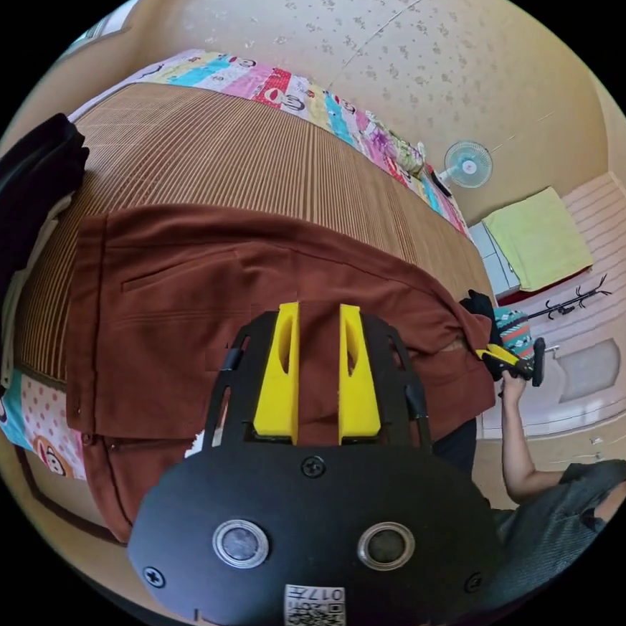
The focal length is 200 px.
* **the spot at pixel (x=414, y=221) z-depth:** 62 centimeters
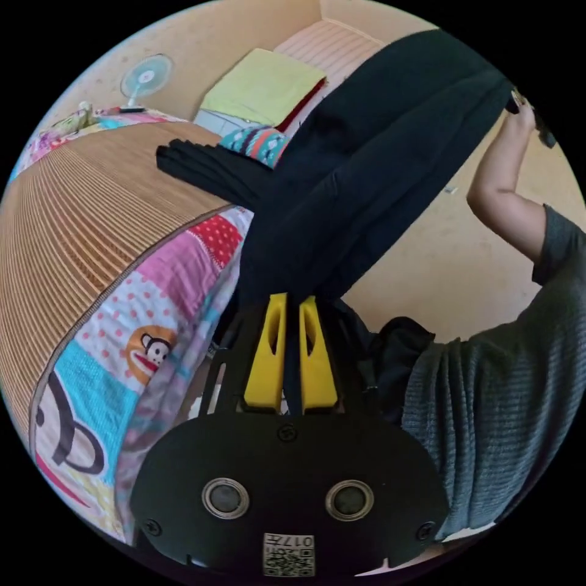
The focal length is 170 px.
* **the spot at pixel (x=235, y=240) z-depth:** 30 centimeters
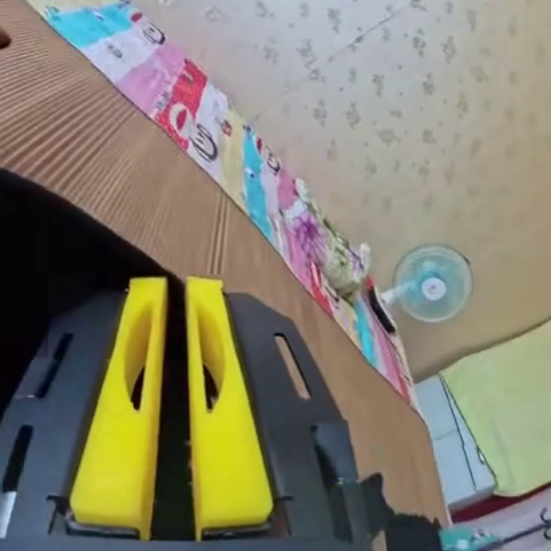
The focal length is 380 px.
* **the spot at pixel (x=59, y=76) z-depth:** 50 centimeters
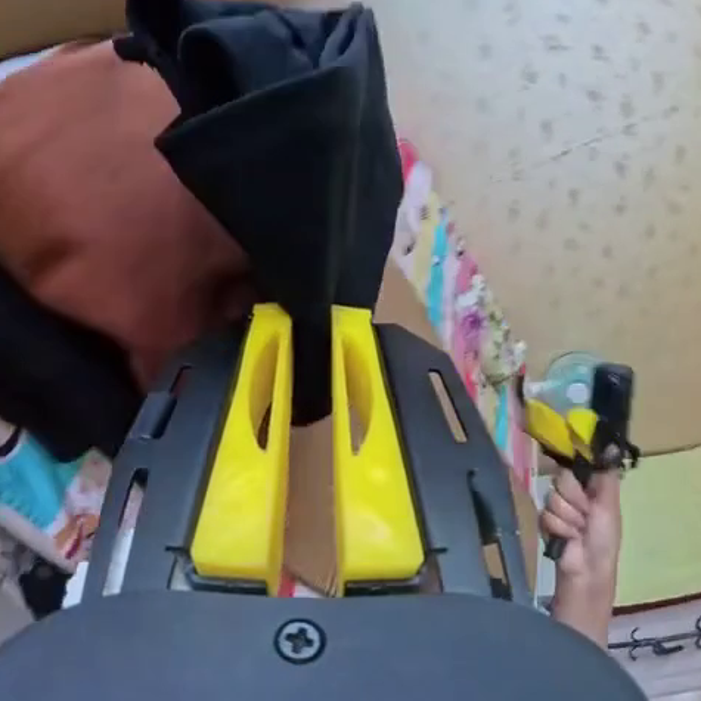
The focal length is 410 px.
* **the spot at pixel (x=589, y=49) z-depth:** 104 centimeters
